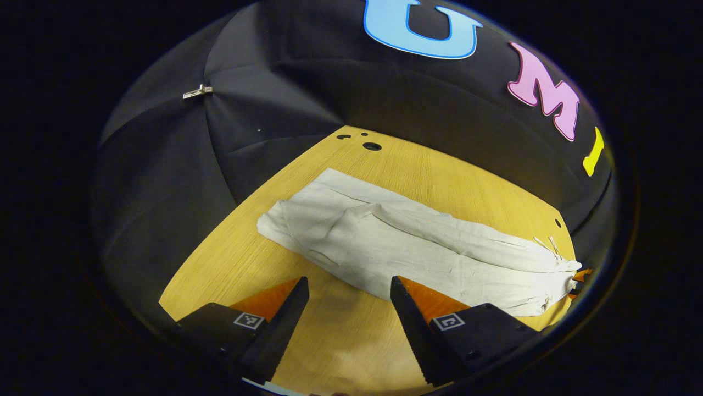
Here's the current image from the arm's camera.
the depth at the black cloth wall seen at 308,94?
51.1 centimetres
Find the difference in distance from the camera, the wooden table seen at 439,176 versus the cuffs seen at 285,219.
20.9 centimetres
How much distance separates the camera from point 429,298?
9.4 centimetres
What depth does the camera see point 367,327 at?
14.6 centimetres
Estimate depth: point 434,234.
25.1 centimetres
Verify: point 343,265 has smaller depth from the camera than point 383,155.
yes
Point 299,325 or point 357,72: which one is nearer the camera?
point 299,325
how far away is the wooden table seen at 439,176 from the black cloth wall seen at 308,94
54.0 centimetres
